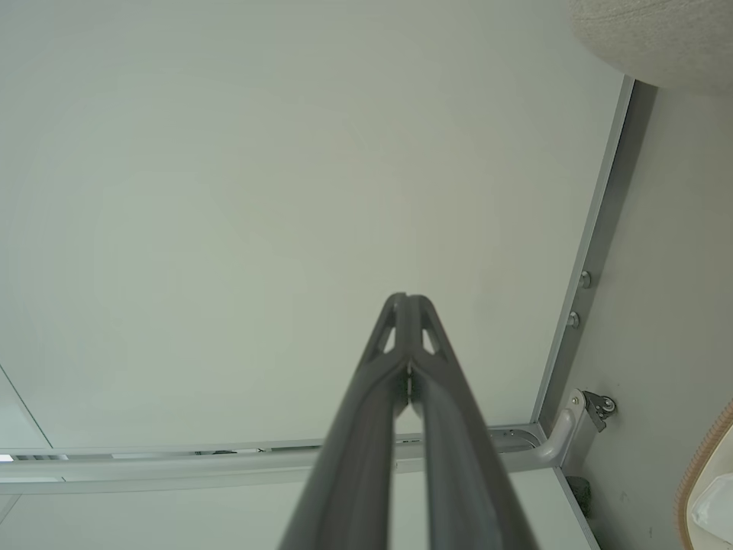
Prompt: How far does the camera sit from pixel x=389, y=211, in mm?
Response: 643 millimeters

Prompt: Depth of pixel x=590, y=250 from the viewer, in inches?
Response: 30.1 inches

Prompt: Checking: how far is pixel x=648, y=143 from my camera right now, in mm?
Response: 592 millimeters

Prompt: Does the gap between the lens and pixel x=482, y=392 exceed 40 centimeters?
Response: Yes

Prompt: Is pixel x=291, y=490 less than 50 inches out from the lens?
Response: Yes

